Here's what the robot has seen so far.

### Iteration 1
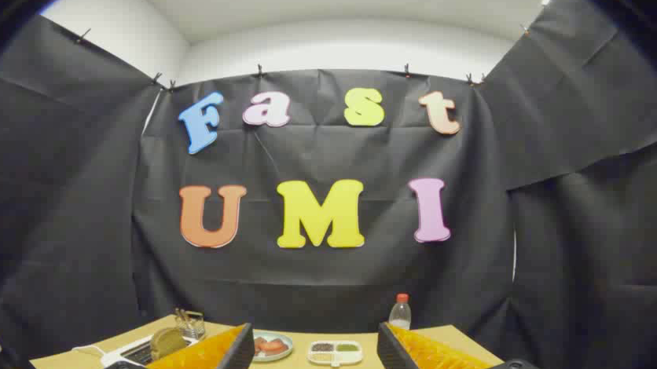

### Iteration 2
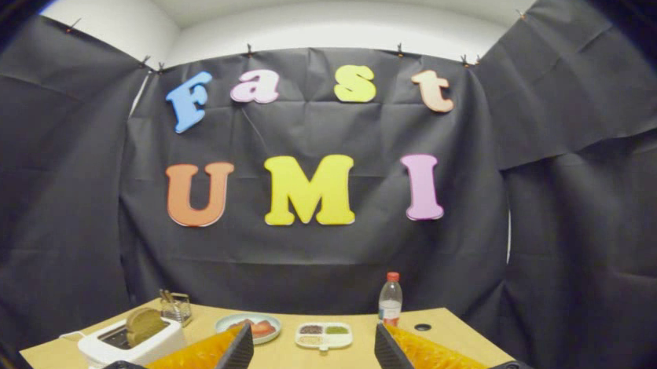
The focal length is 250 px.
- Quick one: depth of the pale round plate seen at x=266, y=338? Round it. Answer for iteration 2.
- 54 cm
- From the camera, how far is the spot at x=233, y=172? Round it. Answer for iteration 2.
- 102 cm
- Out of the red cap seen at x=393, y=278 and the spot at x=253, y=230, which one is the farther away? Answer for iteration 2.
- the spot at x=253, y=230
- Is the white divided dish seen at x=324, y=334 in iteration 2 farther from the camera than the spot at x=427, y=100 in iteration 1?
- no
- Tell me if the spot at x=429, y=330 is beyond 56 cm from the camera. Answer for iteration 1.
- yes
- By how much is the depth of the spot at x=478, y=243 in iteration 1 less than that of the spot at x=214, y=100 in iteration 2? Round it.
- 17 cm
